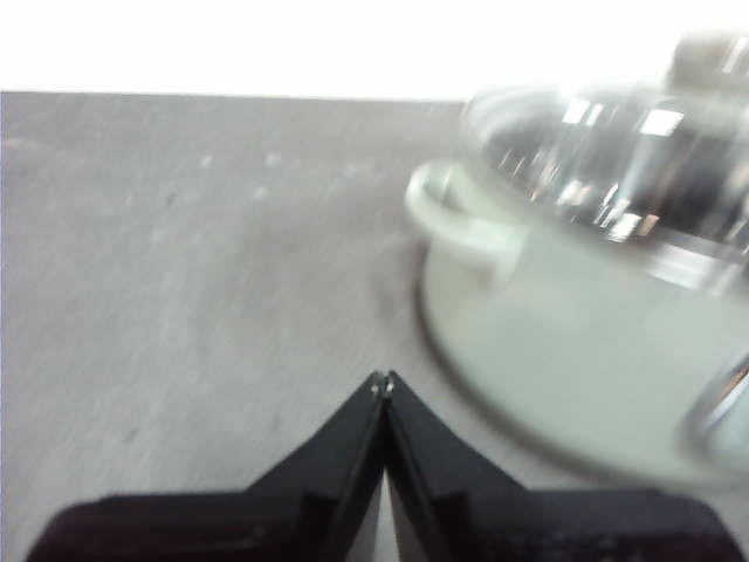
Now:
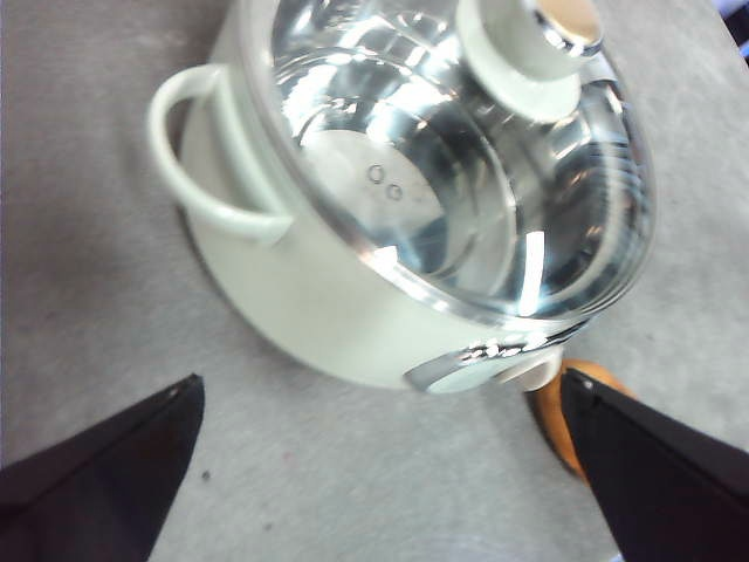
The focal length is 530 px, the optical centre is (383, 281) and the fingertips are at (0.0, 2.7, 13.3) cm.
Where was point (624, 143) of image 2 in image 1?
out of view
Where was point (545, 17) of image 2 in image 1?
[711, 61]
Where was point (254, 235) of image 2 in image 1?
[488, 259]
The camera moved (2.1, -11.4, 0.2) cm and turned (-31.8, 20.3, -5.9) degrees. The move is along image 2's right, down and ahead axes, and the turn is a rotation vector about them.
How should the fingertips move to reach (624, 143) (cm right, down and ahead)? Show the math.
In image 1: out of view, so can't triangulate
Depth ≈ 31.7 cm
Right of the camera = (x - centre x) × depth / focal length = (624 - 383) × 31.7 / 530 = 14.4 cm
Down from the camera = (y - centre y) × depth / focal length = (143 - 281) × 31.7 / 530 = -8.3 cm
Offset = (right, down, depth) - fingertips = (14.4, -8.3, 31.7) - (0.0, 2.7, 13.3) = (14.4, -11.0, 18.4) cm
Is that point where the fingertips would close? no
